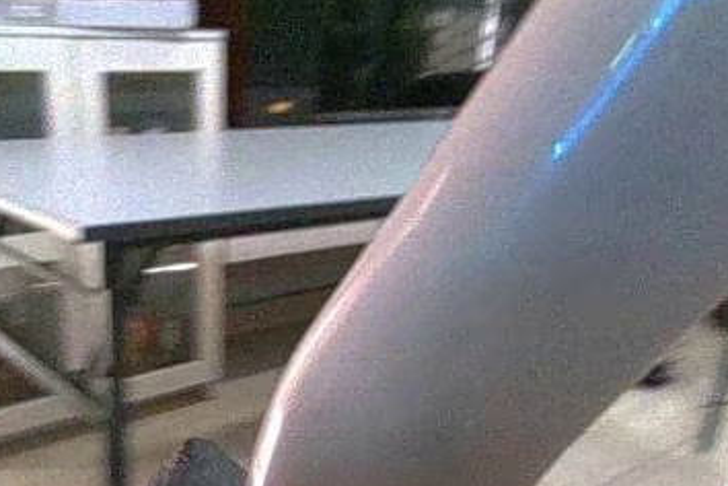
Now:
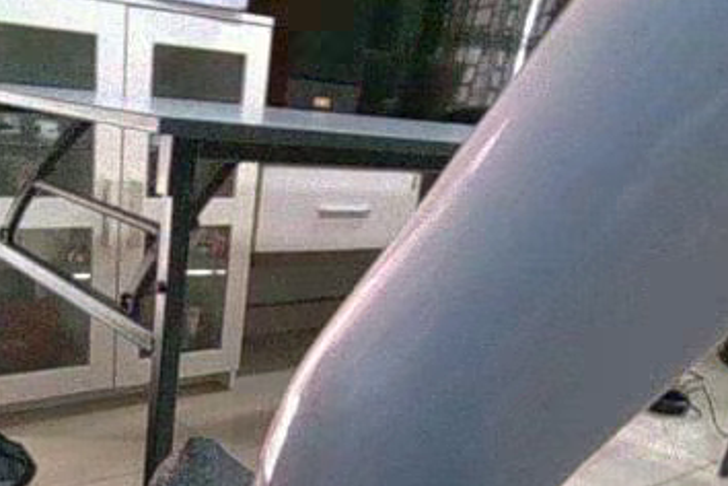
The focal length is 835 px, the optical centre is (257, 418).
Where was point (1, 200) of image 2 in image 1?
out of view
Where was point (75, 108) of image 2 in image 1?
[13, 205]
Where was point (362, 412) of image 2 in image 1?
moved
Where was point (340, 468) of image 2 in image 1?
moved
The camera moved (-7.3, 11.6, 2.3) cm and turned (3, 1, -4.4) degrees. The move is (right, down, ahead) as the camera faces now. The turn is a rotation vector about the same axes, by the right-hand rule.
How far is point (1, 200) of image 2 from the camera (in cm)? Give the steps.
Same point in image 1: out of view, so can't triangulate
Estimated depth ≈ 150.7 cm
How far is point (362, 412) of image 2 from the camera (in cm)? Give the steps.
Same point in image 1: it moved, so can't triangulate
Estimated depth ≈ 6.3 cm
